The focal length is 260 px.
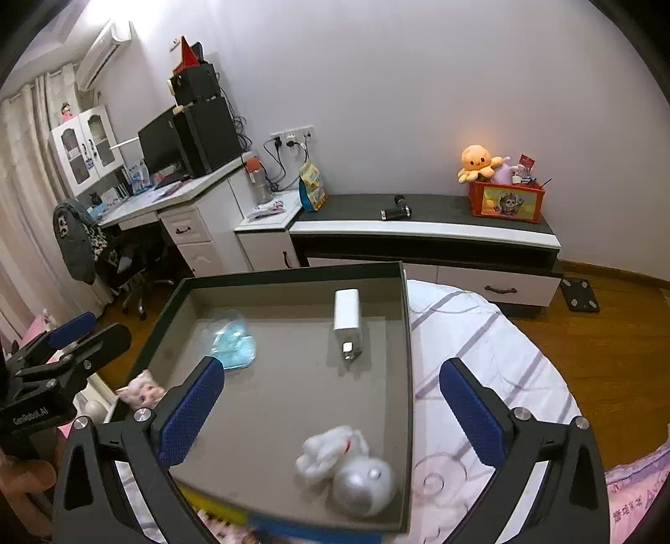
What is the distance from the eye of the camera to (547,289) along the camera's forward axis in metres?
0.837

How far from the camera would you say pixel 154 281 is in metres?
1.753

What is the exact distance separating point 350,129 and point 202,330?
1133 millimetres

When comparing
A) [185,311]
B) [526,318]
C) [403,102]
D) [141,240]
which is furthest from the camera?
[141,240]

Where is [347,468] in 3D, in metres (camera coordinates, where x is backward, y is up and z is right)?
(-0.138, -0.118, 0.012)

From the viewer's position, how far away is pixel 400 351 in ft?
0.788

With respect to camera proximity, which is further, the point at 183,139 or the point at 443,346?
the point at 183,139

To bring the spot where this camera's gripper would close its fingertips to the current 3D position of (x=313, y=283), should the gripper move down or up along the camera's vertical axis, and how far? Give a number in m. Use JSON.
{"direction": "up", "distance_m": 0.040}

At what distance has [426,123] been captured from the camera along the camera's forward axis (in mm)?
928

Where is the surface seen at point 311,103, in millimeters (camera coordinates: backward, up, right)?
(-1015, 884, -87)

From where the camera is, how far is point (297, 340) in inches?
10.93

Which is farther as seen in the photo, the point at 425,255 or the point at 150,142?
the point at 150,142

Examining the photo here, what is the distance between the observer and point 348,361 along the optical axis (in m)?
0.246

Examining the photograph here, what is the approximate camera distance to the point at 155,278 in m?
1.726

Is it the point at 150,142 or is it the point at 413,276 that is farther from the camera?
the point at 150,142

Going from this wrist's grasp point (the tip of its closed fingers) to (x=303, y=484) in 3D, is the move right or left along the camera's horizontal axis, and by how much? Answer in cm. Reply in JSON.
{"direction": "left", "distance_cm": 2.2}

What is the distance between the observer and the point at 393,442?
0.176 metres

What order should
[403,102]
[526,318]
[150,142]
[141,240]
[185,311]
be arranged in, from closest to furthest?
[185,311]
[403,102]
[526,318]
[150,142]
[141,240]

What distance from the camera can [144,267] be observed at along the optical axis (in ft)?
4.968

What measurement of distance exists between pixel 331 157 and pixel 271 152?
344mm

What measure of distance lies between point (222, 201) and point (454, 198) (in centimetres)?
110.5

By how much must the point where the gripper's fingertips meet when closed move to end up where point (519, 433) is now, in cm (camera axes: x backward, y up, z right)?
(7.8, -0.7, 5.5)

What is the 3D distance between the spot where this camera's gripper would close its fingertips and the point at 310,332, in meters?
0.155

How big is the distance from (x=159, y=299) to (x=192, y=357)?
1797 millimetres

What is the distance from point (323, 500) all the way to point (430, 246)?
38.11 inches

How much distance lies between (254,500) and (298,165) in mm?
1388

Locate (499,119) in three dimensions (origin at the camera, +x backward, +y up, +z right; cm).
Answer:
(-77.5, 74.4, 75.0)
